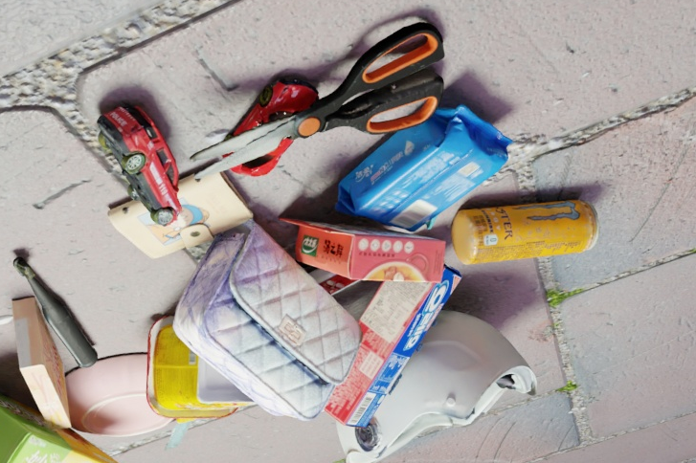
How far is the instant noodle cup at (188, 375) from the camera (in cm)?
96.1
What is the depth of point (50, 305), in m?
0.91
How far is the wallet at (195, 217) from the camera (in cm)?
82.8
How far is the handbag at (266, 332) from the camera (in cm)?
88.1
